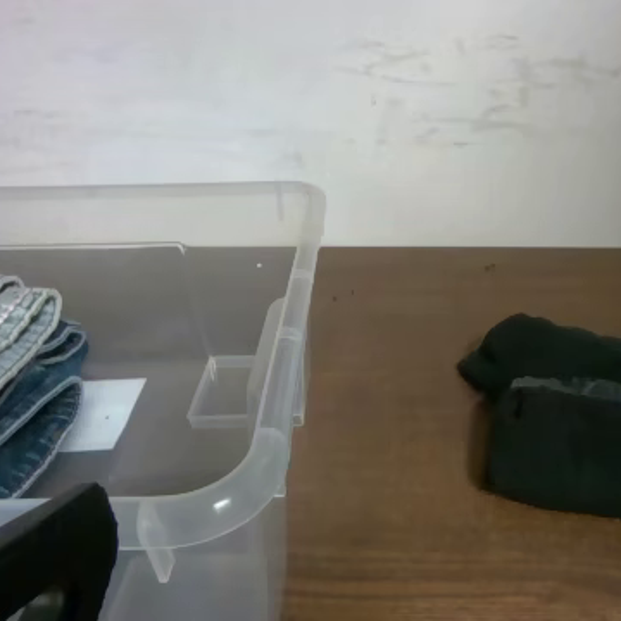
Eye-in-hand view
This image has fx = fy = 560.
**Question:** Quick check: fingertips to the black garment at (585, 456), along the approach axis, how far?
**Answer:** Around 0.174 m

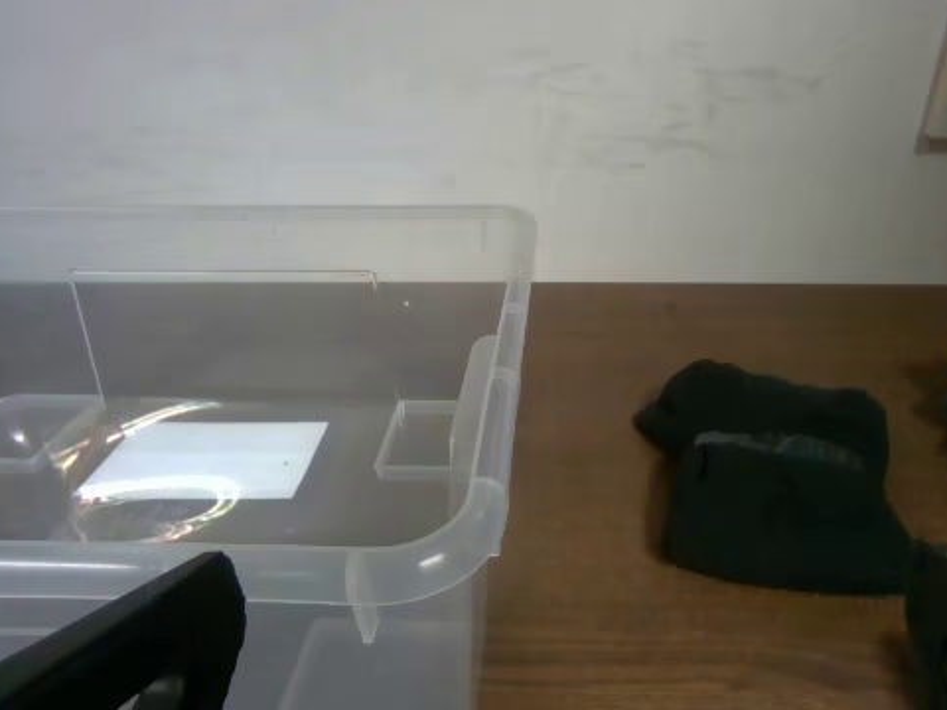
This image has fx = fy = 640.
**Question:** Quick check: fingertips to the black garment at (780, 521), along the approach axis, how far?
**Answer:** Around 0.174 m

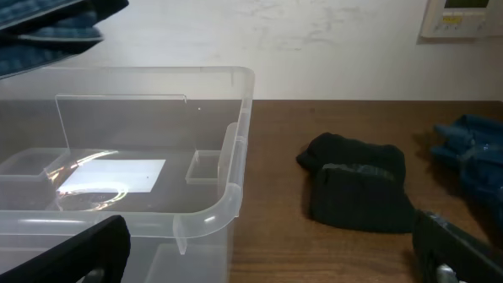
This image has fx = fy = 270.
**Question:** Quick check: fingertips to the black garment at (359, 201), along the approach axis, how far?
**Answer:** Around 0.175 m

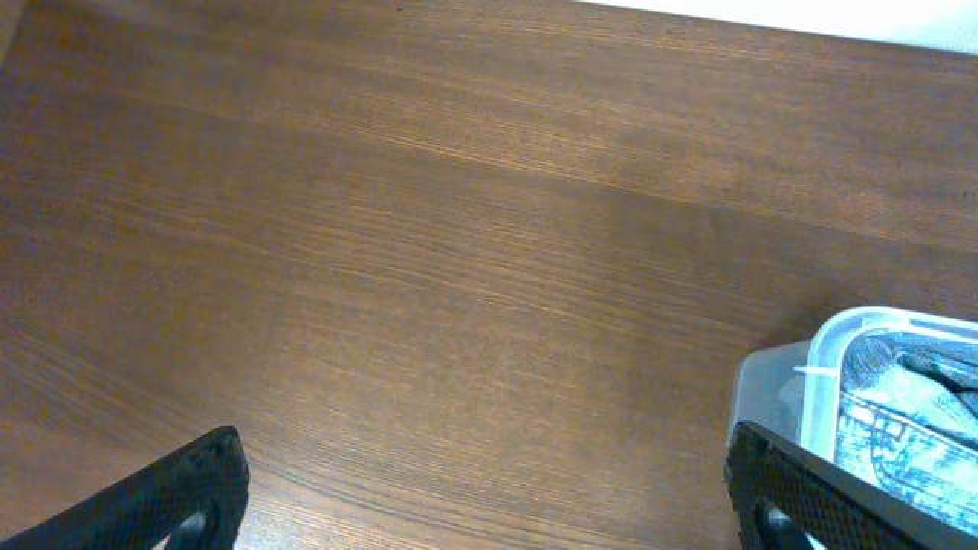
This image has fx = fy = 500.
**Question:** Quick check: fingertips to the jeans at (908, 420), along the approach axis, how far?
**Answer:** Around 0.099 m

